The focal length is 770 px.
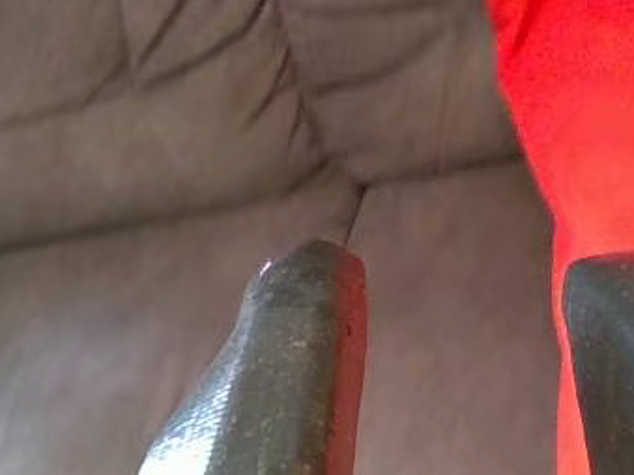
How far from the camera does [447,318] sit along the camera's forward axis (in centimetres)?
49.6

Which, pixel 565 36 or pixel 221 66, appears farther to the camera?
pixel 221 66

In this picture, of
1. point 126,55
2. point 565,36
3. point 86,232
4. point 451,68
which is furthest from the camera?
point 86,232

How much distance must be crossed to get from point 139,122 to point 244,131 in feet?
0.300

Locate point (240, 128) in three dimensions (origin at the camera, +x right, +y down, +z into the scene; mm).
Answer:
(-64, -94, 666)

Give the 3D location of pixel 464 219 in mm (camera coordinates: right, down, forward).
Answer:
(111, -13, 565)

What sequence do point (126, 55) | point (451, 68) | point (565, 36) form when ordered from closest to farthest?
point (565, 36), point (451, 68), point (126, 55)

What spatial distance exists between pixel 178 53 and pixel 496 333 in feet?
1.180

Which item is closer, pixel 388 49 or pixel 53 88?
pixel 388 49

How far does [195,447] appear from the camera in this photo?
0.203ft

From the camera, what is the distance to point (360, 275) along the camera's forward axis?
91 millimetres

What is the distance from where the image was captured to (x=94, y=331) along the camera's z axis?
0.630m

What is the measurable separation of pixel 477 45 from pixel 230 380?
0.534 m

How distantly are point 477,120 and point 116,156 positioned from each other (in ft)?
1.052

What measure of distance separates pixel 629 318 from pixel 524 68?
46.3cm

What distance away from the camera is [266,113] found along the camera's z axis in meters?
0.660

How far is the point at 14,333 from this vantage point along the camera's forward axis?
0.675 m

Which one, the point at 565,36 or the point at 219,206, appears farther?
the point at 219,206

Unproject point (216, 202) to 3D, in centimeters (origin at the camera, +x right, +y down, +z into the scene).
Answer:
(-8.9, -3.1, 69.9)

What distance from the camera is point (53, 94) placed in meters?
0.686

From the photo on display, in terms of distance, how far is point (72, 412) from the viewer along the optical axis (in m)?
0.568

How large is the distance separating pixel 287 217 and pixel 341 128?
0.296 feet

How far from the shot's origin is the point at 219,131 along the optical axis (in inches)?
26.37
